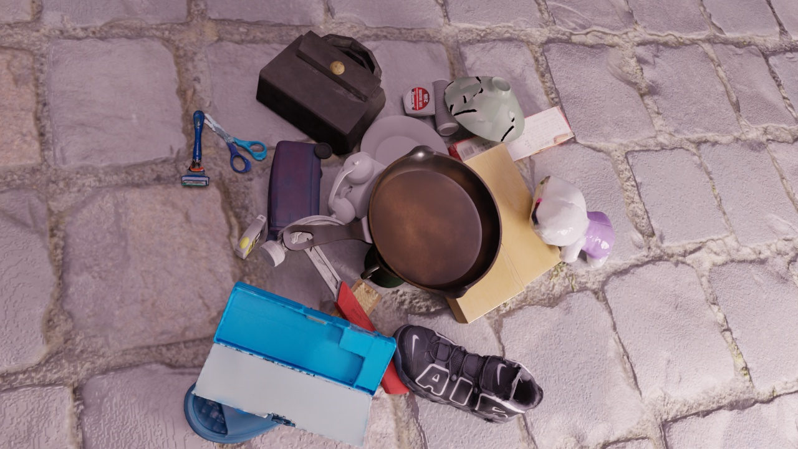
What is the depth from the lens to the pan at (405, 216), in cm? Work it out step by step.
Edges: (291, 224), (479, 281)
Physical span across the line of sight ≈ 30.3 cm
Apparent span = √((479 − 291)² + (281 − 224)²) = 196 px
Focal length ≈ 570 px
Depth = focal length × physical span ÷ apparent span = 570 × 30.3 ÷ 196 = 88.1 cm
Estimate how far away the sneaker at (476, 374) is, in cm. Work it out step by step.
Edges: (393, 336), (543, 394)
Physical span across the line of sight ≈ 24.2 cm
Apparent span = √((543 − 393)² + (394 − 336)²) = 161 px
Depth = focal length × physical span ÷ apparent span = 570 × 24.2 ÷ 161 = 85.7 cm
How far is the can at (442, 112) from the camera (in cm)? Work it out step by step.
Edges: (437, 80), (450, 135)
Physical span across the line of sight ≈ 11.1 cm
Apparent span = √((450 − 437)² + (135 − 80)²) = 57 px
Depth = focal length × physical span ÷ apparent span = 570 × 11.1 ÷ 57 = 111.0 cm
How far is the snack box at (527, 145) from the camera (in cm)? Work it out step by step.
Edges: (453, 156), (564, 116)
Physical span across the line of sight ≈ 23.4 cm
Apparent span = √((564 − 453)² + (156 − 116)²) = 118 px
Depth = focal length × physical span ÷ apparent span = 570 × 23.4 ÷ 118 = 113.0 cm
